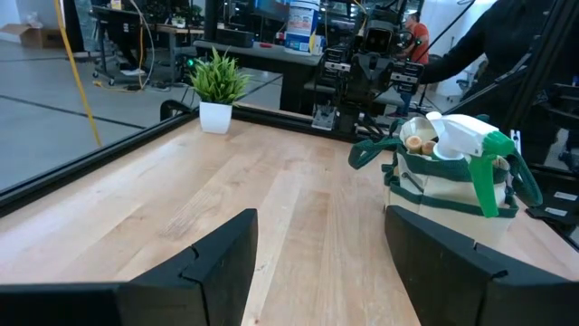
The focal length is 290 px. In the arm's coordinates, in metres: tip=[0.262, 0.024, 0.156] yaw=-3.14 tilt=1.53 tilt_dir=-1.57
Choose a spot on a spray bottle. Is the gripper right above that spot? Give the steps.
Spray bottle: pixel (471, 140)
Spot straight below the gripper: below the picture
Error right in the picture ≈ 0.132 m
Error up in the picture ≈ 0.128 m
Picture right, in the arm's axes = (cos(yaw), sin(yaw)) = (cos(-3.14), sin(-3.14)) = (-1.000, -0.002)
Picture up, in the arm's axes = (-sin(yaw), cos(yaw)) = (0.002, -1.000)
Move = error right × picture right + error up × picture up = 0.132 × (-1.000, -0.002) + 0.128 × (0.002, -1.000) = (-0.132, -0.128) m
Target = tip + move = (0.262, 0.024) + (-0.132, -0.128) = (0.130, -0.104) m
Distance to move = √((-0.132)² + (-0.128)²) = 0.184 m
Lined up (within 0.02 m)? 0.184 ≥ 0.02, so no
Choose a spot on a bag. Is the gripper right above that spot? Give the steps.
Bag: pixel (429, 185)
Spot straight below the gripper: below the picture
Error right in the picture ≈ 0.131 m
Error up in the picture ≈ 0.161 m
Picture right, in the arm's axes = (cos(yaw), sin(yaw)) = (cos(-3.14), sin(-3.14)) = (-1.000, -0.002)
Picture up, in the arm's axes = (-sin(yaw), cos(yaw)) = (0.002, -1.000)
Move = error right × picture right + error up × picture up = 0.131 × (-1.000, -0.002) + 0.161 × (0.002, -1.000) = (-0.131, -0.161) m
Target = tip + move = (0.262, 0.024) + (-0.131, -0.161) = (0.131, -0.137) m
Distance to move = √((-0.131)² + (-0.161)²) = 0.208 m
Lined up (within 0.02 m)? 0.208 ≥ 0.02, so no
